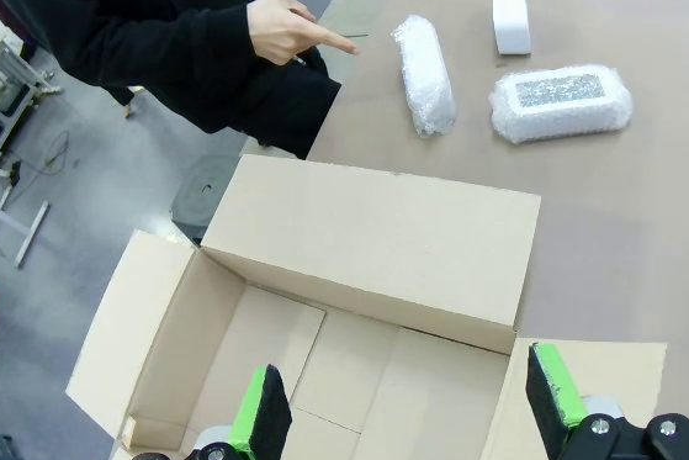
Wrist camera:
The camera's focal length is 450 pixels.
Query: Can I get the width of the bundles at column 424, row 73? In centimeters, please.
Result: Around 5.5cm, I'd say.
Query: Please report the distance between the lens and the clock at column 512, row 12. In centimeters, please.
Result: The clock at column 512, row 12 sits about 54.6cm away.
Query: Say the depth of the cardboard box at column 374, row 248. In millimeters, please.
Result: 404mm or so.
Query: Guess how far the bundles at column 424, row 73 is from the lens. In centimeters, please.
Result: 52.4cm or so.
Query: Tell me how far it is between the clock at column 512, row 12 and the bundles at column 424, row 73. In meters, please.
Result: I'd say 0.169m.
